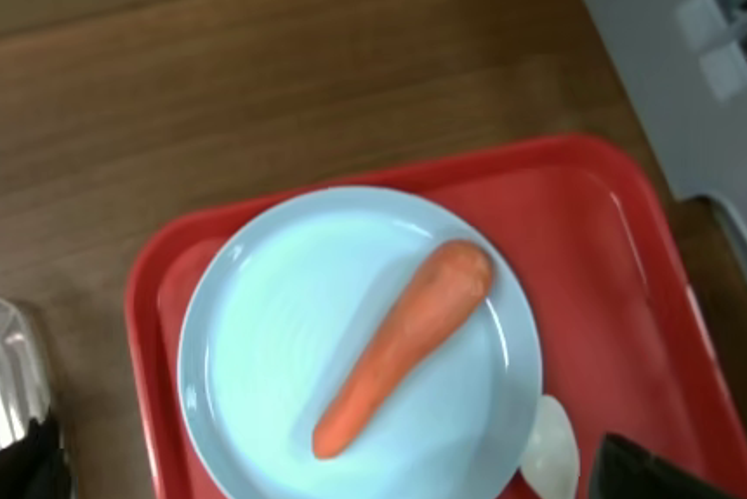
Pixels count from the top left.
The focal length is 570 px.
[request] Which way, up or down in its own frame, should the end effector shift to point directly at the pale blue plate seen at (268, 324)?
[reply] down
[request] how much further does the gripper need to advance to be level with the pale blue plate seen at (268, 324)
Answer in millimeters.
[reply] 190
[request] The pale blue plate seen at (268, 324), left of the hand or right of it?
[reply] left
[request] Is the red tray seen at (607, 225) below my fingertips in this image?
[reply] No.
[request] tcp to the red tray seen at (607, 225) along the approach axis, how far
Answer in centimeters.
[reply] 23.2
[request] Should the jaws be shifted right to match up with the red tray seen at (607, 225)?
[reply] Yes.
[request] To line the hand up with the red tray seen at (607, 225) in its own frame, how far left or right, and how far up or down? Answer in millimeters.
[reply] right by 162, then down by 52
